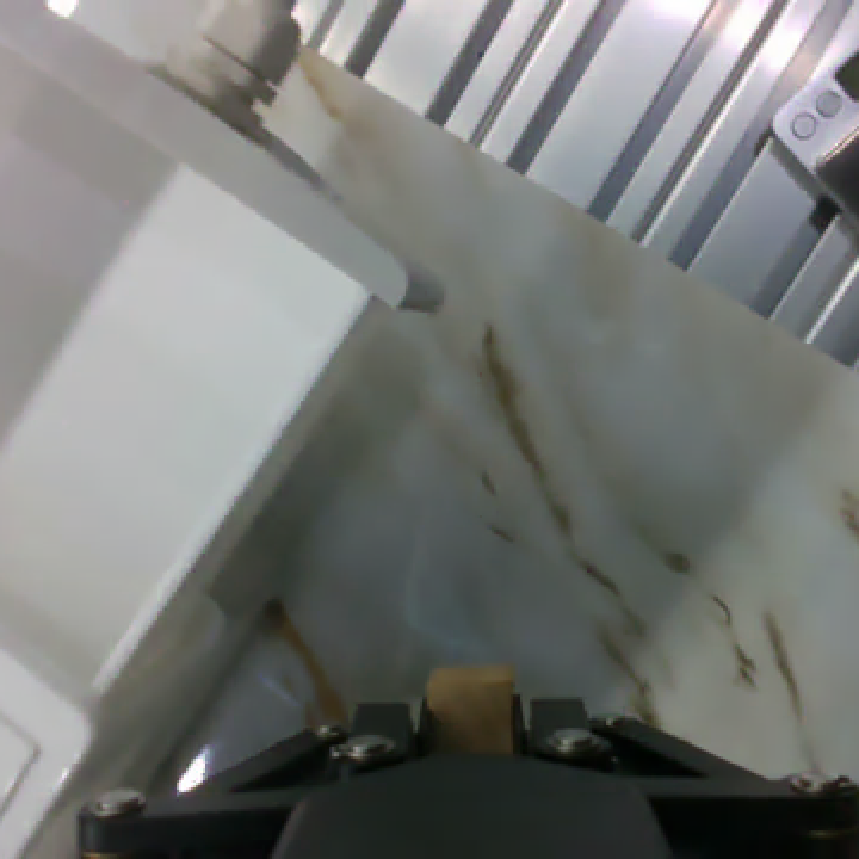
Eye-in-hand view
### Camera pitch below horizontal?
80°

